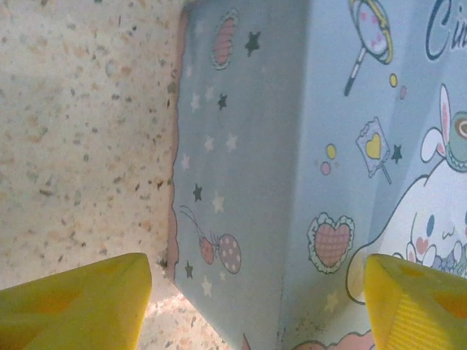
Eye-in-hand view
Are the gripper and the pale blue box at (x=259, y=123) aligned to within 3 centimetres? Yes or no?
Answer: no
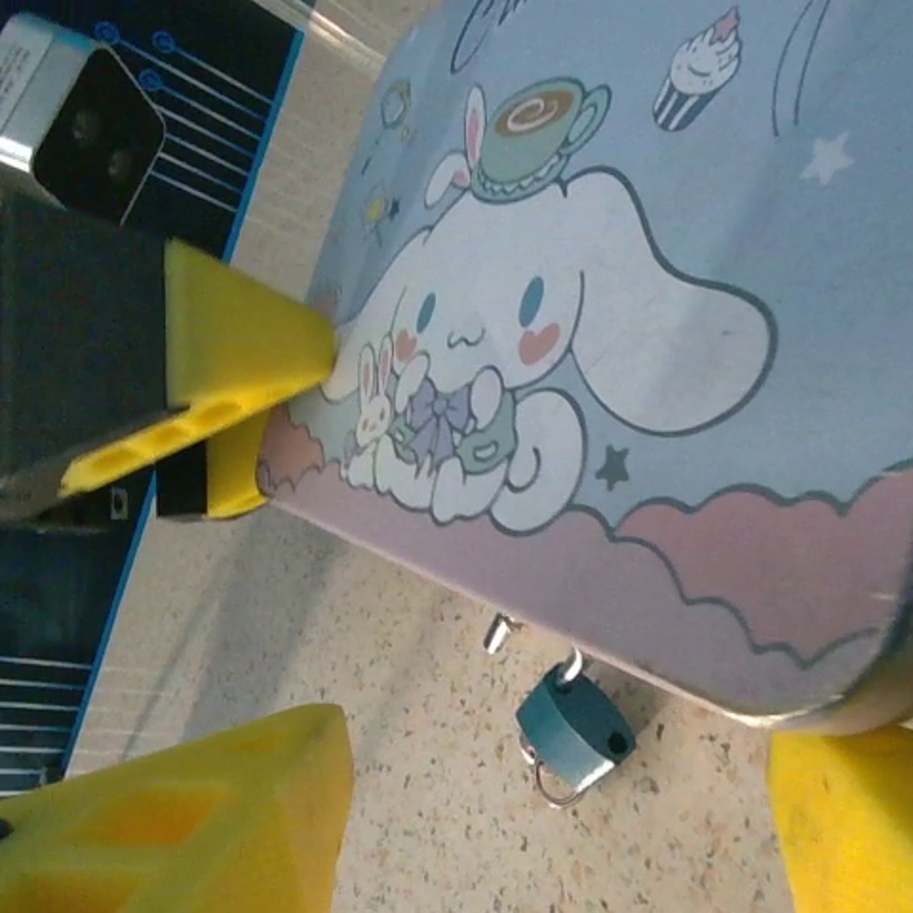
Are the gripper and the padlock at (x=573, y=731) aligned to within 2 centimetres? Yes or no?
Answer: no
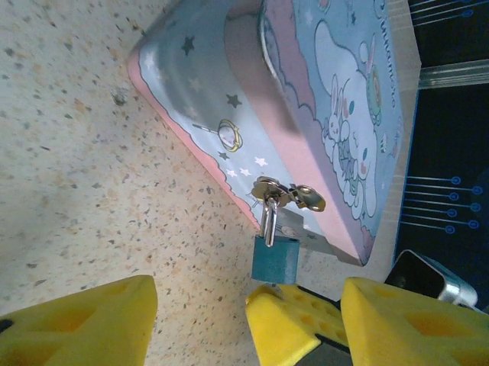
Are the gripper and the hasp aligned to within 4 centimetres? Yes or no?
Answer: yes
